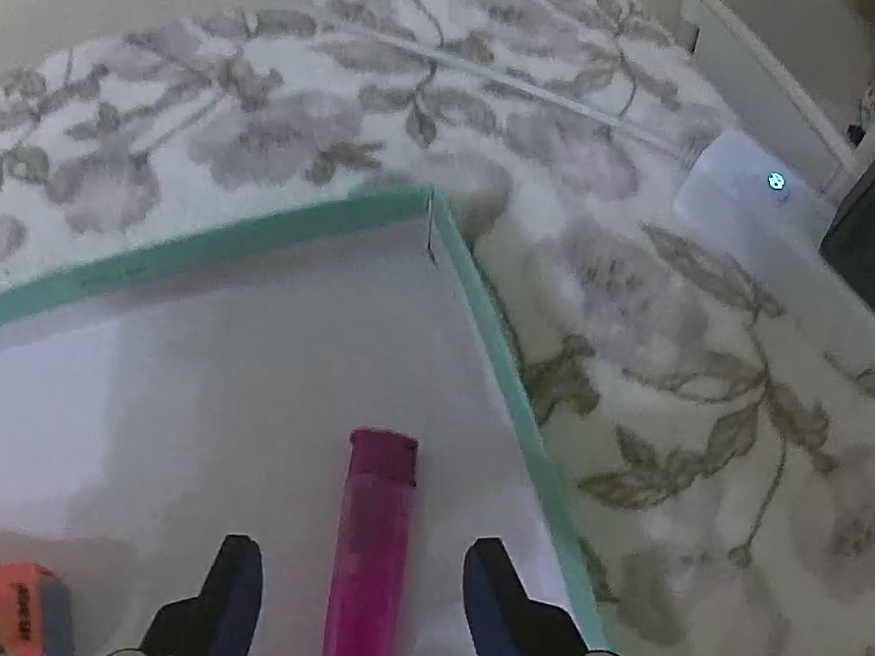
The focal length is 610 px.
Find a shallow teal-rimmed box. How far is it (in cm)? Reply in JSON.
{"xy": [375, 208], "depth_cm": 19.9}
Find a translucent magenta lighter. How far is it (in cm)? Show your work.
Pixel: (381, 479)
Opposite edges: (334, 563), (404, 573)
Size in the image = √((404 − 334)² + (573 − 563)²) = 71 px
Actual size ≈ 2.0 cm
Distance = focal length × actual size / size in the image = 610 × 2.0 / 71 = 17.2 cm
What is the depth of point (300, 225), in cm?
19.8
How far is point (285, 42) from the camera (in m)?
0.28
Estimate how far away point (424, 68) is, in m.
0.27
